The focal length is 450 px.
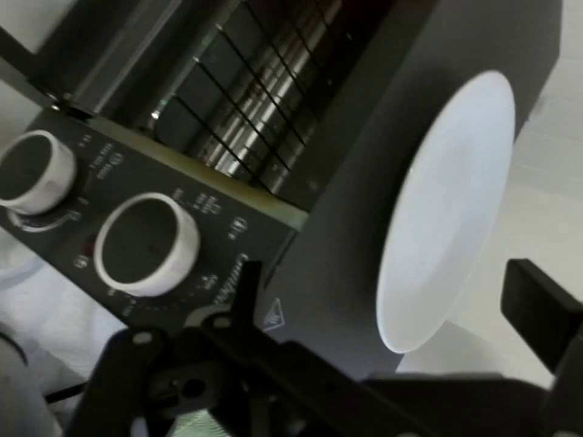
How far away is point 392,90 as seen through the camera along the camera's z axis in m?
0.196

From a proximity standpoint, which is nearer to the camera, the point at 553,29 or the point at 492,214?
the point at 492,214

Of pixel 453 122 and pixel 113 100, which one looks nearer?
pixel 453 122

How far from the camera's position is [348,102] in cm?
20.3

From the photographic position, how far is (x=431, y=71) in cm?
21.7

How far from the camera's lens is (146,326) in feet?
0.358

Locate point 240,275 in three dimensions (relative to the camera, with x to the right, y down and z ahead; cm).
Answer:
(-1.6, 1.8, 14.1)

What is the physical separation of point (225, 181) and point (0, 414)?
6.20 inches

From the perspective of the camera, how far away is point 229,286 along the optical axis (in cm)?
17.8

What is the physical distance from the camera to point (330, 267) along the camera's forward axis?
0.205 metres

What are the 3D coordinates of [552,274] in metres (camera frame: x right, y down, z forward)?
(0.552, 0.119, 0.934)

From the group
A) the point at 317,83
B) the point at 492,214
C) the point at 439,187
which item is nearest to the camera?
the point at 439,187

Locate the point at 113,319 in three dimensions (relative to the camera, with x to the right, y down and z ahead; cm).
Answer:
(-14.7, 8.3, 37.0)

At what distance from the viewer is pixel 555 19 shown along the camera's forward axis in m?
0.344

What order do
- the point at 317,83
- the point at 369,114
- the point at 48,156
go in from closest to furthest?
the point at 369,114, the point at 48,156, the point at 317,83

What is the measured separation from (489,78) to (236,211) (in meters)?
0.148

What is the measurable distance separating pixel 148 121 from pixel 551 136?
97.8 centimetres

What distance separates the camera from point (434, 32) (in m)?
0.207

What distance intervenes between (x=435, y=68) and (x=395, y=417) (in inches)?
7.42

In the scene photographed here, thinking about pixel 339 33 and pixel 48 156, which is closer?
pixel 48 156

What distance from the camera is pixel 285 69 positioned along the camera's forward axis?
0.312 meters

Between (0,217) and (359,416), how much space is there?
0.767 feet

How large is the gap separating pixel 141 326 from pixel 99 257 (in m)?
0.087
